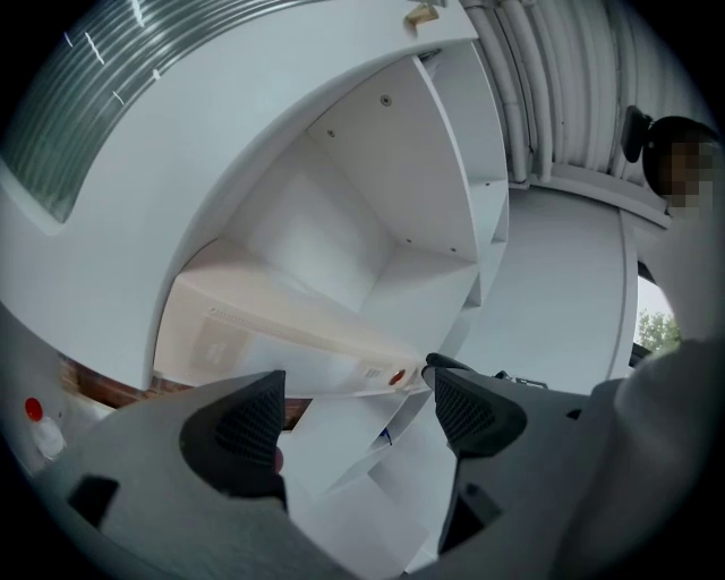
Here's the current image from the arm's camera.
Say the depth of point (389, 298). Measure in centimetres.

45.4 cm

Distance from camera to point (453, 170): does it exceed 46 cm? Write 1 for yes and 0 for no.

0

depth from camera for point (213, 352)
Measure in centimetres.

6.6 cm

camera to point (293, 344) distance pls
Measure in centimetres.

9.6 cm

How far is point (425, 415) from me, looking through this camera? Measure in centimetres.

71.1 cm

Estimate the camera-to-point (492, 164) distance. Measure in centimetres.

36.0 cm

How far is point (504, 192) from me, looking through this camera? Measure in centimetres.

38.1 cm

